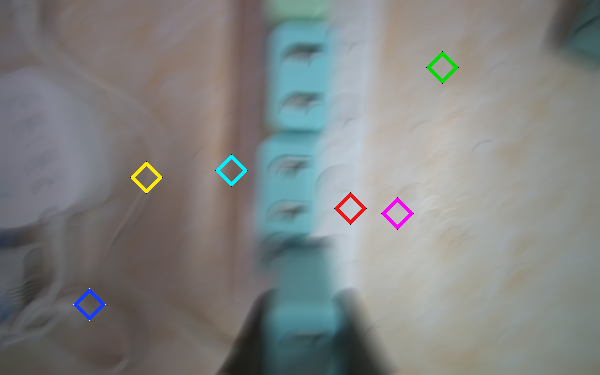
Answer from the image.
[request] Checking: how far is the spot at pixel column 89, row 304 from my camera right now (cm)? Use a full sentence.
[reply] The spot at pixel column 89, row 304 is at a depth of 17.7 centimeters.
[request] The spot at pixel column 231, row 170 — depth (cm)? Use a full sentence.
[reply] The spot at pixel column 231, row 170 lies at roughly 16.9 centimeters from the camera.
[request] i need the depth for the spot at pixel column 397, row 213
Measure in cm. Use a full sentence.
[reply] The spot at pixel column 397, row 213 lies at roughly 16.0 centimeters from the camera.
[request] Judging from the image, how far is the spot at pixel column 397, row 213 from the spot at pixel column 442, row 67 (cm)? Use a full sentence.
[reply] The direct distance between the spot at pixel column 397, row 213 and the spot at pixel column 442, row 67 works out to 10.4 centimeters.
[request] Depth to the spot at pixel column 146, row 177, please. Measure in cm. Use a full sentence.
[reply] From the viewpoint of this photo, the spot at pixel column 146, row 177 is 17.5 centimeters away.
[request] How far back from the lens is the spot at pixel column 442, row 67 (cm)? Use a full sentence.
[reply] The depth of the spot at pixel column 442, row 67 is 15.2 centimeters.
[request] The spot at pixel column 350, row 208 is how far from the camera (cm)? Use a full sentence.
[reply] The camera's distance to the spot at pixel column 350, row 208 comes out to 13.3 centimeters.
